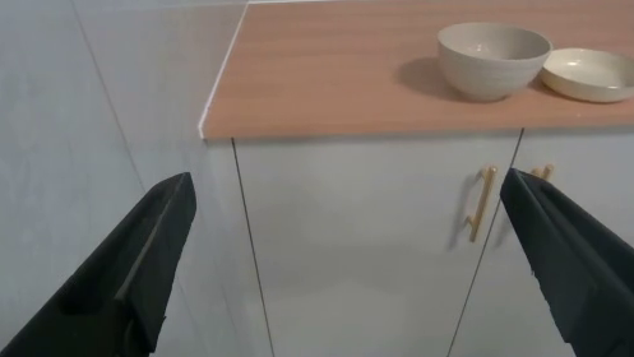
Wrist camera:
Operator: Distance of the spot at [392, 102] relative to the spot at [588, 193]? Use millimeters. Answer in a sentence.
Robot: Measured point to point, the spot at [588, 193] and the spot at [392, 102] are 304 mm apart.
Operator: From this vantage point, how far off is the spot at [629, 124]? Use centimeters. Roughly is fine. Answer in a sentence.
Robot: The spot at [629, 124] appears at a camera distance of 49 cm.
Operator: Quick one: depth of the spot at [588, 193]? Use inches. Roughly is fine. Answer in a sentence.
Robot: The distance between the lens and the spot at [588, 193] is 22 in.
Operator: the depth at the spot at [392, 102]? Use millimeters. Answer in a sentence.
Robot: The spot at [392, 102] sits 522 mm from the camera.
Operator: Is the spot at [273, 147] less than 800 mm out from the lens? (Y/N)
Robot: Y
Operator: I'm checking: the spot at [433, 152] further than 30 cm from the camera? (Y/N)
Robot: Y
